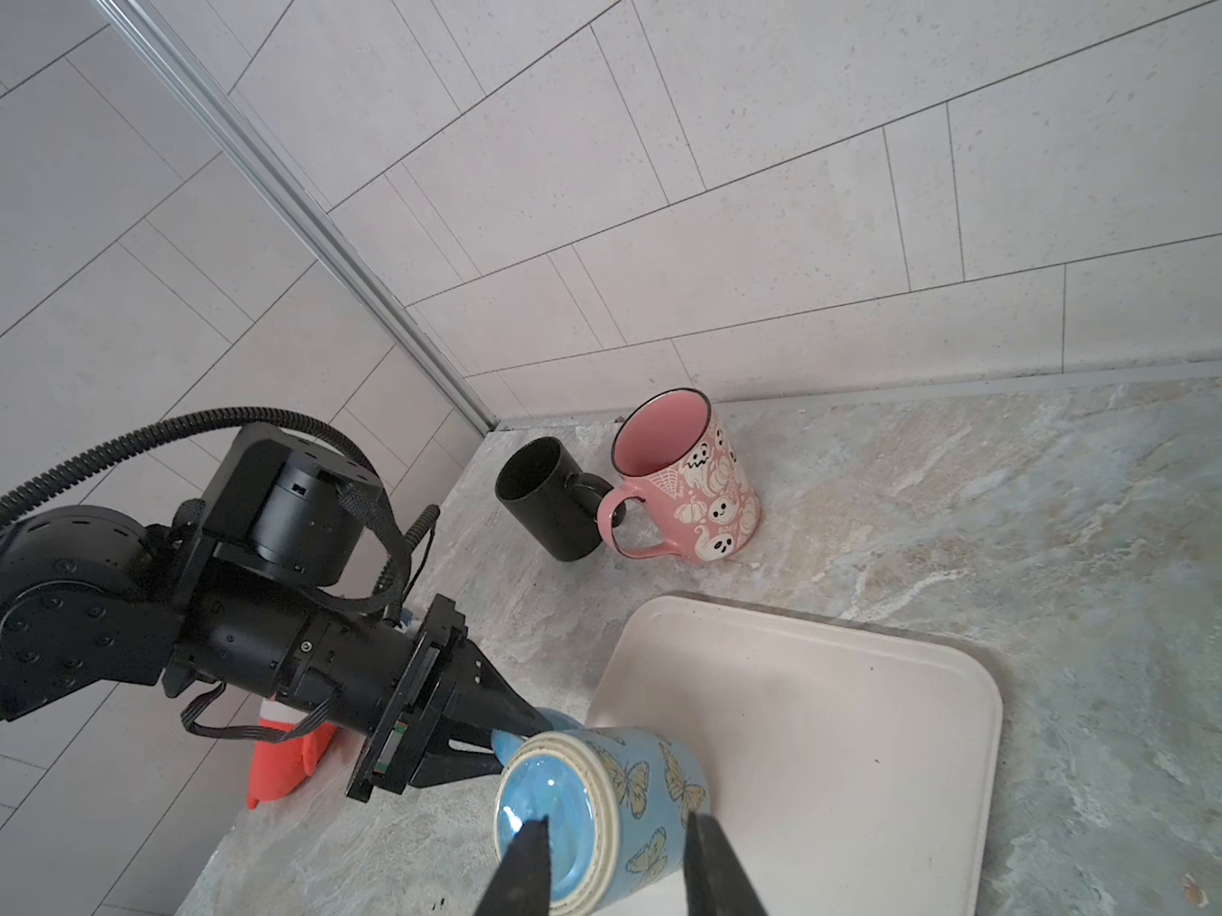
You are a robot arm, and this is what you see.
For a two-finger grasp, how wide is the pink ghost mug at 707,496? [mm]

119 mm.

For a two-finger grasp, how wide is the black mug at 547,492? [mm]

82 mm.

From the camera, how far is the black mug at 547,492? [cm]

52.7 cm.

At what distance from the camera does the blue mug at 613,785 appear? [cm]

27.0 cm.

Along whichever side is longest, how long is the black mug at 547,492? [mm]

123 mm.

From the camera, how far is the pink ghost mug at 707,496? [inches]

17.1 in.

